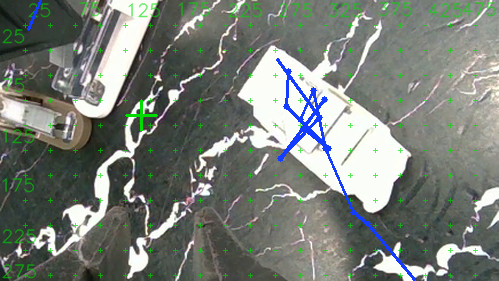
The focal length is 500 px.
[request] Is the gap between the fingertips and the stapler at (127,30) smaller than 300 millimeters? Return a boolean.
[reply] true
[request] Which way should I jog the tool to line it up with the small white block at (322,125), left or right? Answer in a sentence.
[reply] In the photo, the small white block at (322,125) is found to the right of the gripper.
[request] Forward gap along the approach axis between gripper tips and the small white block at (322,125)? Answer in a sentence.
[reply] For the fingertips to be even with the small white block at (322,125), the arm must advance 65 millimeters.
